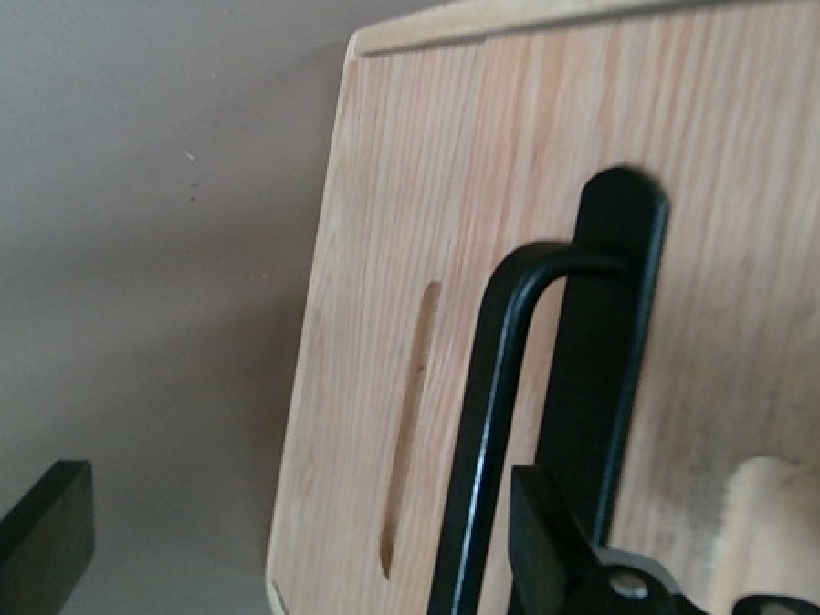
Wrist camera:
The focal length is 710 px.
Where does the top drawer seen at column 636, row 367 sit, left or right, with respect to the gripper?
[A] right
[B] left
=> A
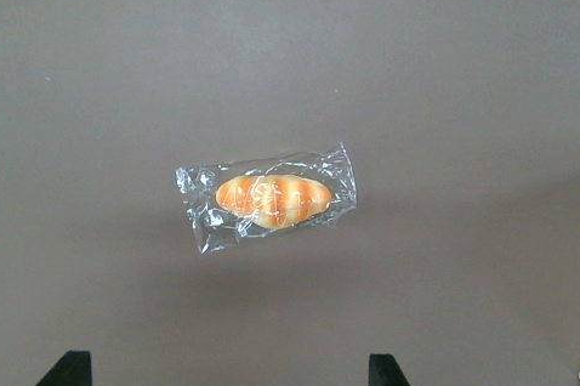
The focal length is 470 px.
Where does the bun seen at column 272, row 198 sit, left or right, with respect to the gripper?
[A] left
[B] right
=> B
